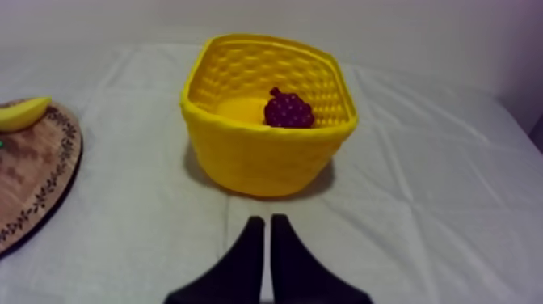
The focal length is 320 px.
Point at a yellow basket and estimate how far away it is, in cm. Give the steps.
Location: (258, 162)
Edges: (185, 84), (340, 146)
Apparent size = sqrt((340 - 185)**2 + (146 - 84)**2) = 167 px
Actual size ~ 16.6 cm
Distance = focal length * actual size / apparent size = 320 * 16.6 / 167 = 31.8 cm
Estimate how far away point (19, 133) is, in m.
0.338
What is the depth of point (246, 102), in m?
0.474
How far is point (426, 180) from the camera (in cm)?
42.3
